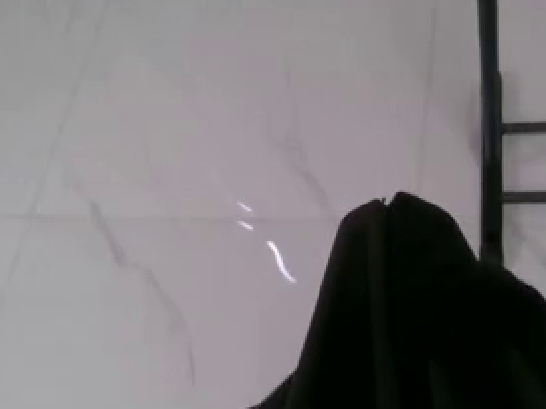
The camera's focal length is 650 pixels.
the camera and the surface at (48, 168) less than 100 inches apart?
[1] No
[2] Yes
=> [2] Yes
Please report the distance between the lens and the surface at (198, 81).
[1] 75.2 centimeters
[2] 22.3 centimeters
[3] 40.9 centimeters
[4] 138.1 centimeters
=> [4] 138.1 centimeters
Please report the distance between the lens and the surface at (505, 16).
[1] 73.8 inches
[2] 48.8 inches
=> [2] 48.8 inches
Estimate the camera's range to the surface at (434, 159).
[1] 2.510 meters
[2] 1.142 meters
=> [2] 1.142 meters
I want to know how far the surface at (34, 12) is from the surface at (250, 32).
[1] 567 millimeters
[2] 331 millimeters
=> [1] 567 millimeters
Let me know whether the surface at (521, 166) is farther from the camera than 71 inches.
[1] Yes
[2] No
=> [2] No
